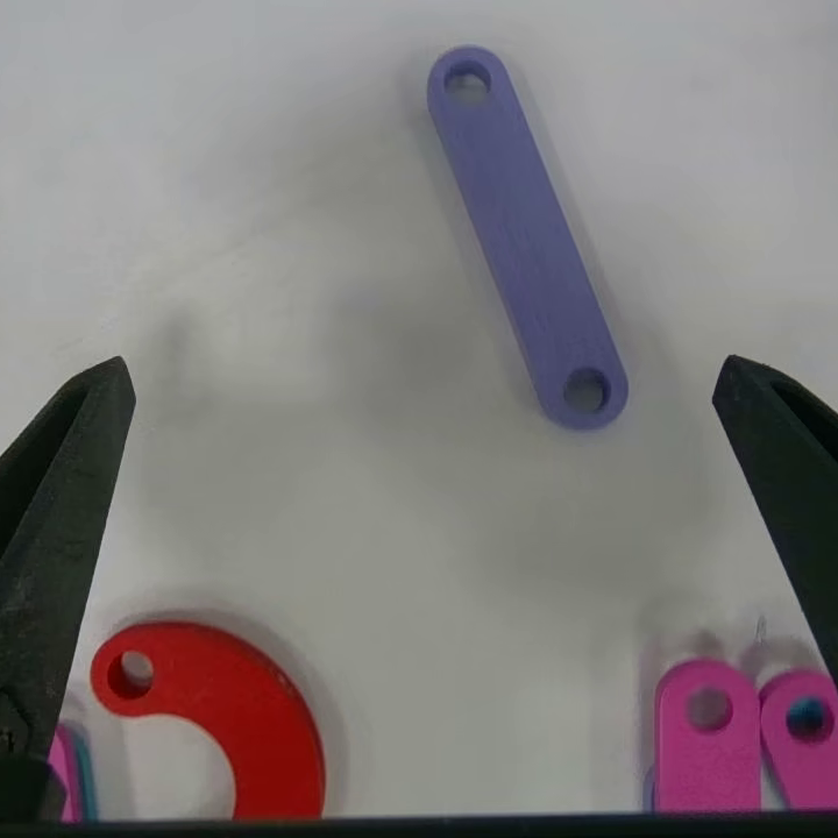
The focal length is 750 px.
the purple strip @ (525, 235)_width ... 1.9 centimetres
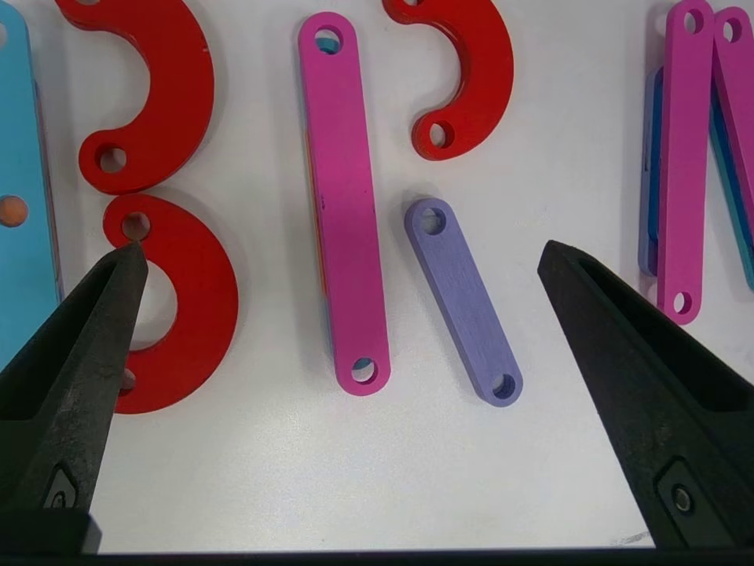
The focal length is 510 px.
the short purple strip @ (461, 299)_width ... 2.0 centimetres
